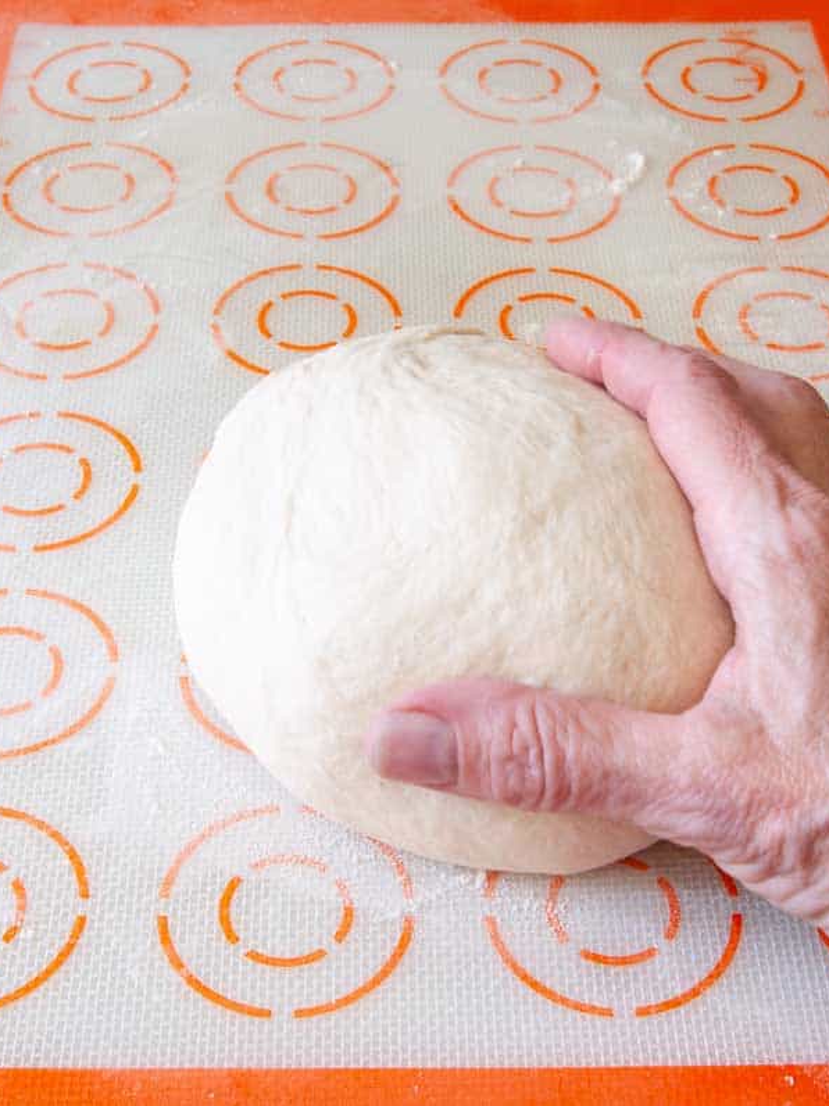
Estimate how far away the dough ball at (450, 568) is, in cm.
28.8
